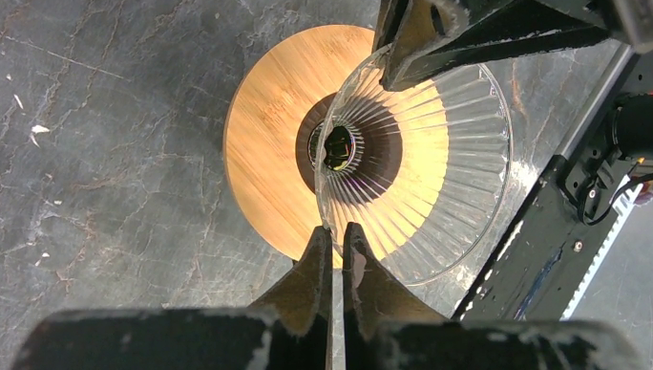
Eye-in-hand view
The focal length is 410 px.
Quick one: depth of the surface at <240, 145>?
18.4 cm.
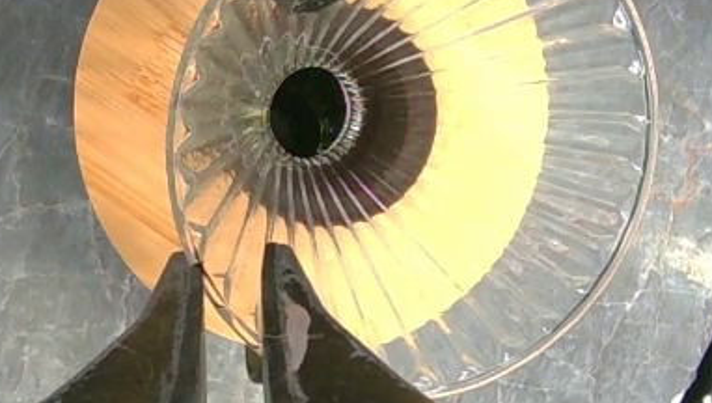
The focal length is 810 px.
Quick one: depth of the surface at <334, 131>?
20.7 cm.
